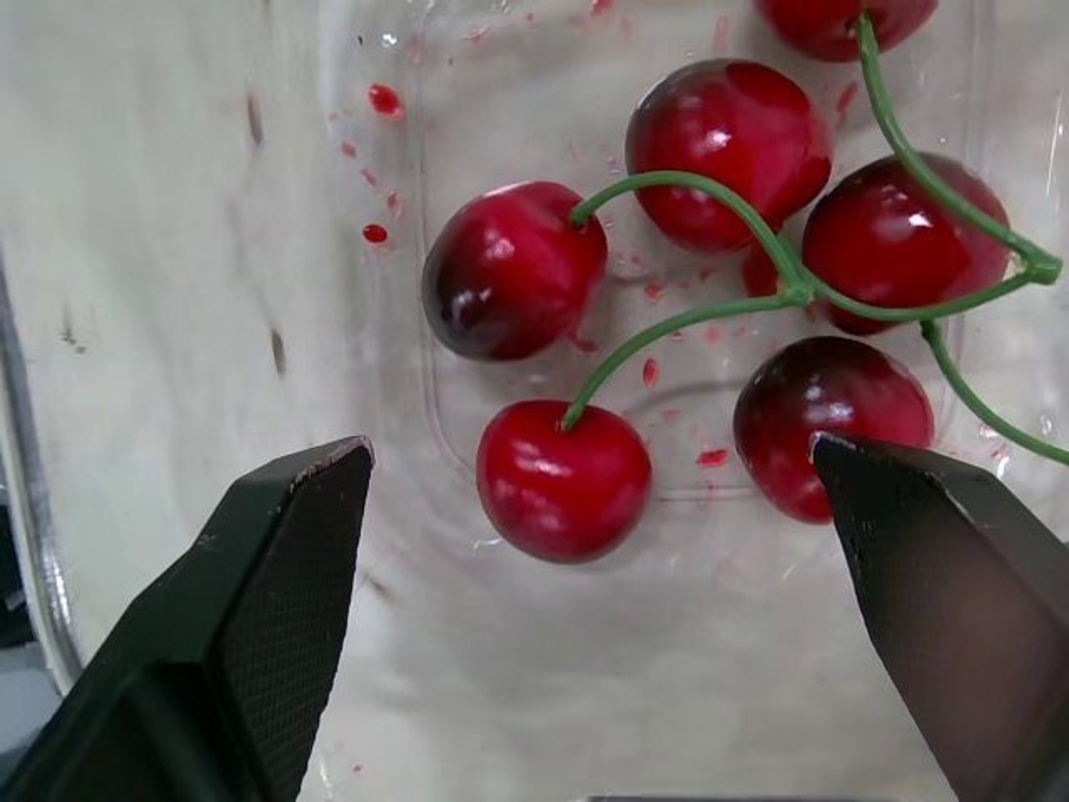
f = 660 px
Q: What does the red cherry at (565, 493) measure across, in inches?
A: 1.2 in.
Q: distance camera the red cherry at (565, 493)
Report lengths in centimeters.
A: 10.9 cm.
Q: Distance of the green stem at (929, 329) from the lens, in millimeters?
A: 108 mm.
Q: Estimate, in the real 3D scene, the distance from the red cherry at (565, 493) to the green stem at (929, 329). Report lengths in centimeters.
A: 6.6 cm.
